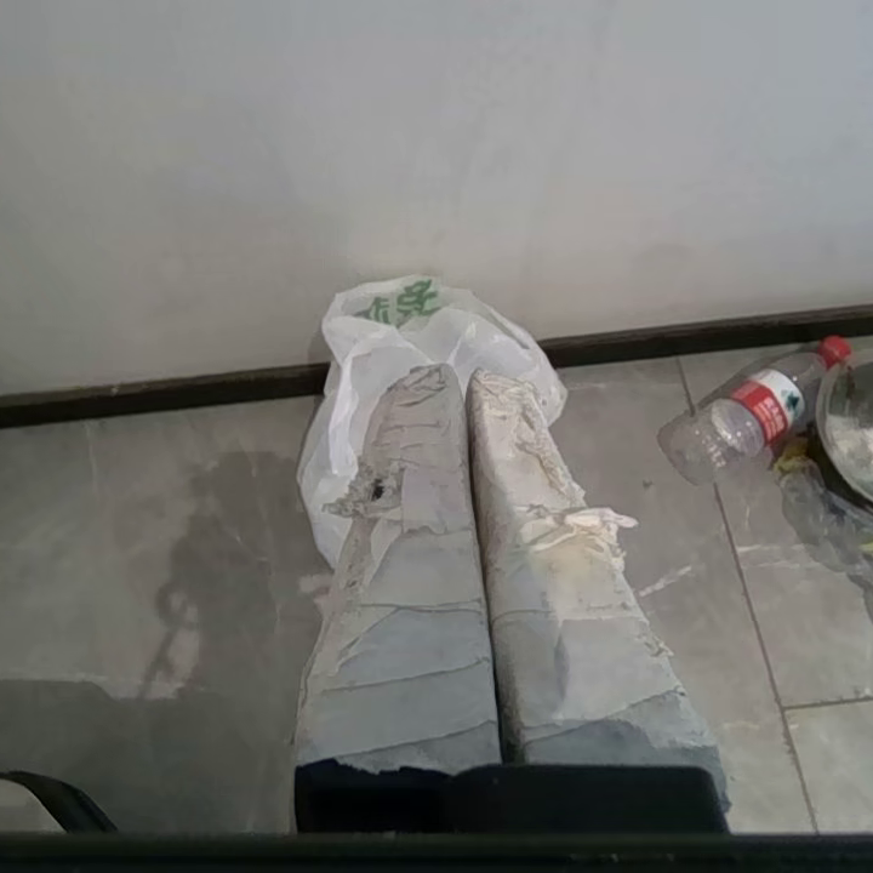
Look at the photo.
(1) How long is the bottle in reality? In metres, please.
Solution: 0.165 metres
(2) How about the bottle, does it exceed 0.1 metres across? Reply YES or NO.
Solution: NO
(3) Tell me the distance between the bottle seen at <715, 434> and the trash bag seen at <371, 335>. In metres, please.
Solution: 0.410 metres
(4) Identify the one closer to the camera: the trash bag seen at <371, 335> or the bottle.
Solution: the trash bag
